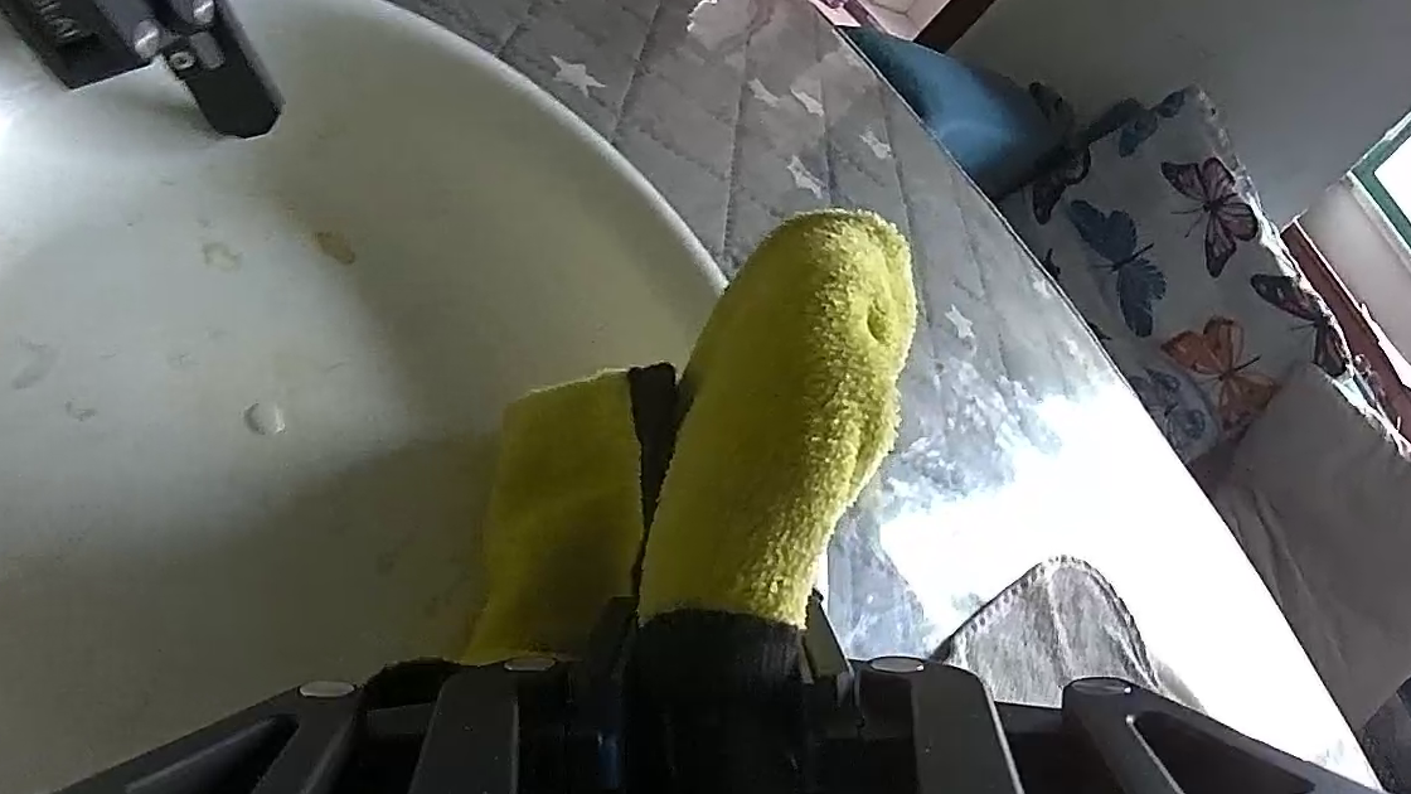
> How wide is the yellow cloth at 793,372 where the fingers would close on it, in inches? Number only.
1.1
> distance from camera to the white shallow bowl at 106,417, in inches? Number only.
6.0
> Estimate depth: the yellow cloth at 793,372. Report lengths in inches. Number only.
4.9
